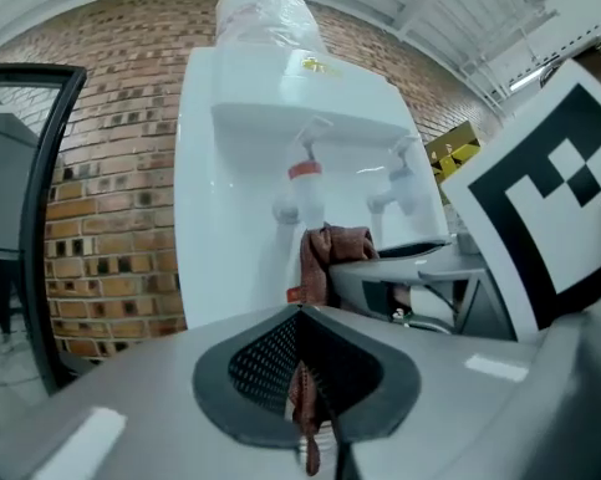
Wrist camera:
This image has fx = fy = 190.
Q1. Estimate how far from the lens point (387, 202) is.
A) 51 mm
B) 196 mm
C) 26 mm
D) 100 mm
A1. B

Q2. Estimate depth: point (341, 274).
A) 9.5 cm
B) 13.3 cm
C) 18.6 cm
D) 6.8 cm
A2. B

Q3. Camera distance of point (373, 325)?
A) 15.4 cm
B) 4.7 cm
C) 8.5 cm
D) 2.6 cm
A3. C

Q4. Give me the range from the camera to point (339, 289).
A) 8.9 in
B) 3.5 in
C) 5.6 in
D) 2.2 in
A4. C

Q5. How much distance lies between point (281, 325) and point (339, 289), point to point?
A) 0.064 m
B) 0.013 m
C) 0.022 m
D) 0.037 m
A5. A

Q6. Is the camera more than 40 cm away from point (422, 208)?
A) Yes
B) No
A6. B

